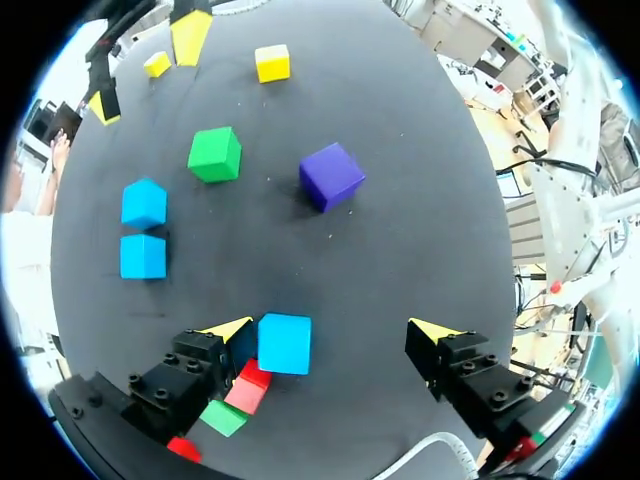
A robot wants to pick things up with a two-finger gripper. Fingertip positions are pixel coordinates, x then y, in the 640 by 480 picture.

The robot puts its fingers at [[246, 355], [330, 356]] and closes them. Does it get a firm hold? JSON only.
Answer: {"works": true}

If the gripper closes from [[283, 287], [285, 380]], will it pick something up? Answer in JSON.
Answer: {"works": true}

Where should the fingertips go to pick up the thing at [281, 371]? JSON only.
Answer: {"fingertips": [[248, 334], [325, 338]]}

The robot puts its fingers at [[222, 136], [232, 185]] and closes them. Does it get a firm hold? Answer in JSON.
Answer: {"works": true}

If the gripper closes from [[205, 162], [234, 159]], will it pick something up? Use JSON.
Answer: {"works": false, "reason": "too_narrow"}

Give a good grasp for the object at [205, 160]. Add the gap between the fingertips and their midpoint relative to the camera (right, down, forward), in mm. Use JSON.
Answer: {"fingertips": [[183, 161], [265, 153]], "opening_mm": 74, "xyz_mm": [-85, -69, 139]}

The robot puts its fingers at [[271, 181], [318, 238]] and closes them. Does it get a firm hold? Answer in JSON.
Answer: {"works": false, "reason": "misses"}

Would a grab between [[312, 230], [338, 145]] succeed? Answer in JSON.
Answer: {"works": true}

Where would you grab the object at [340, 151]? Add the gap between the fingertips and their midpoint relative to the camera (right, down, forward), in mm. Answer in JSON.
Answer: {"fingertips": [[294, 221], [368, 166]], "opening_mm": 69, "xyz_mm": [3, -37, 145]}

